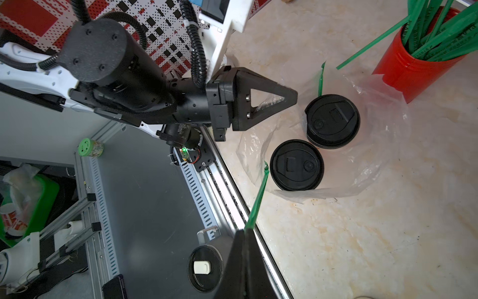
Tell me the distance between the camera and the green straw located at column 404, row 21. approximately 0.296 metres
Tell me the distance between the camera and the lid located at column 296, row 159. approximately 0.282 metres
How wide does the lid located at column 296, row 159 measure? approximately 0.086 metres
